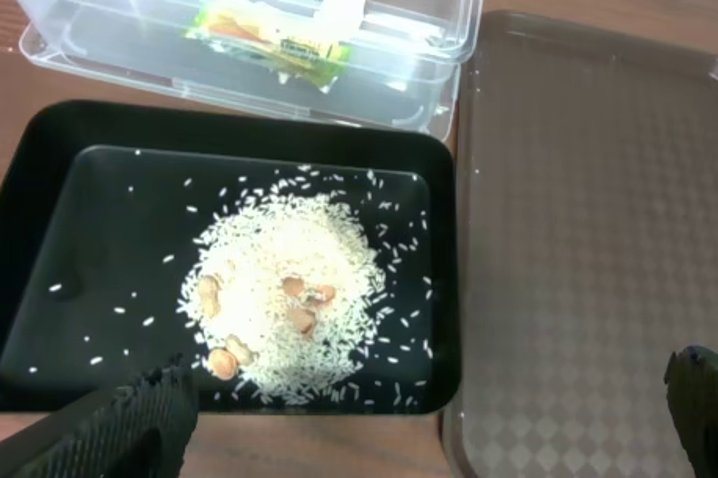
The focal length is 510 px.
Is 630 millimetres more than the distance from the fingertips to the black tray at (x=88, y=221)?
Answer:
Yes.
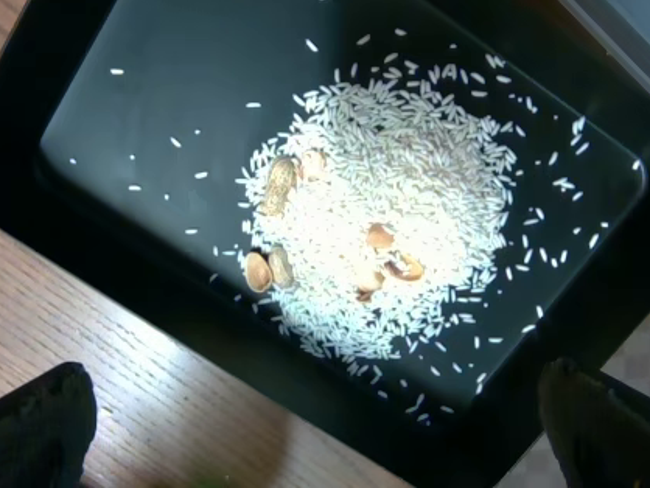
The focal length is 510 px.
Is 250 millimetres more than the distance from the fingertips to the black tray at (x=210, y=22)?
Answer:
Yes.
